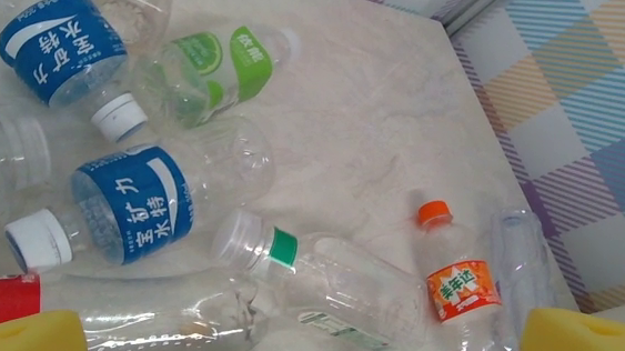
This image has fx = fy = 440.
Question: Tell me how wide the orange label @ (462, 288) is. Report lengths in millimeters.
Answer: 57

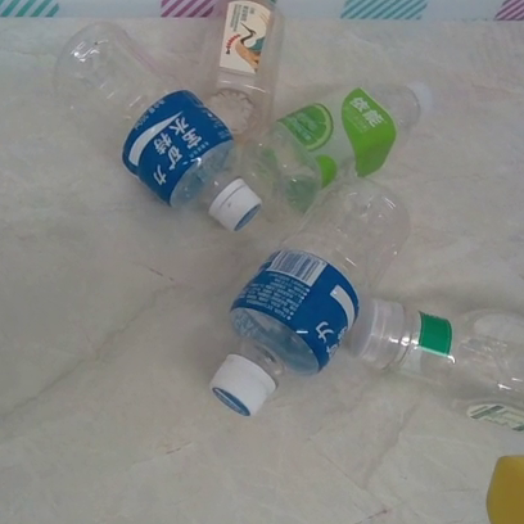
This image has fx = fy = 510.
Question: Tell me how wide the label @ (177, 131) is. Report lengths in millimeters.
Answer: 62

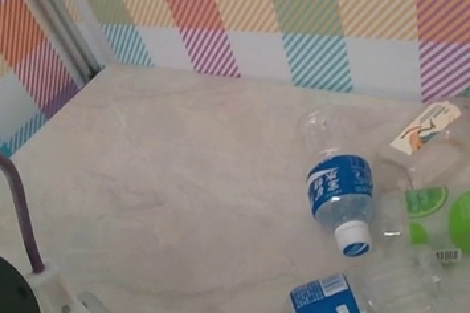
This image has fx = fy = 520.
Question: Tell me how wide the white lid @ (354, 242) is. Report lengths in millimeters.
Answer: 30

